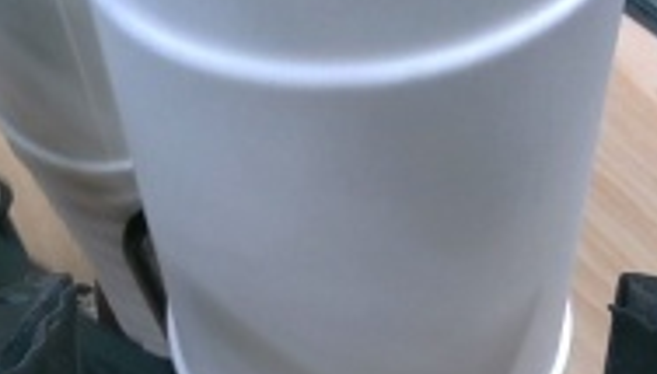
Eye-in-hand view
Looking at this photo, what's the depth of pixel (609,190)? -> about 35.7 centimetres
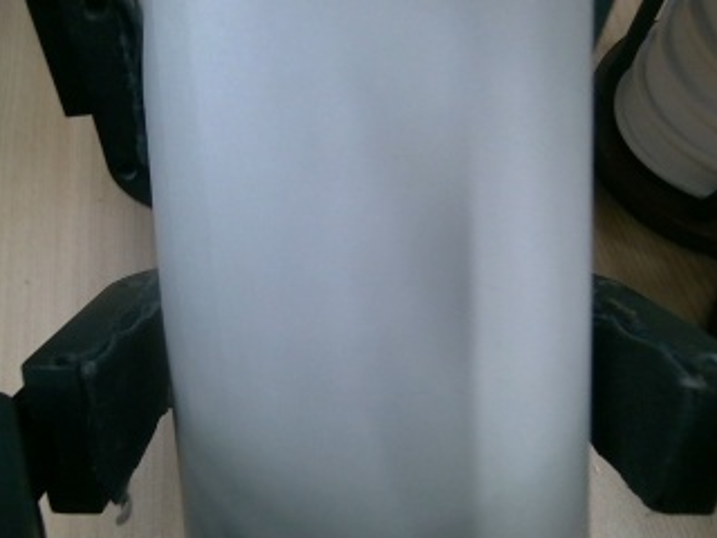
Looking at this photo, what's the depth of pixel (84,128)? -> about 20.6 centimetres
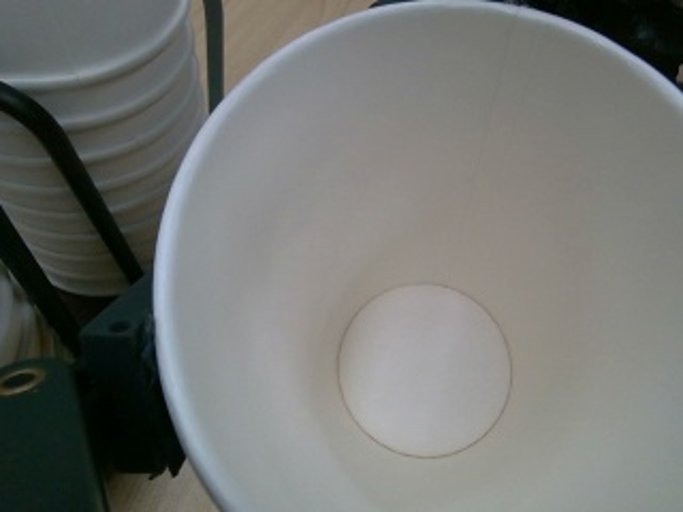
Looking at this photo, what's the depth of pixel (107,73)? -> about 12.9 centimetres
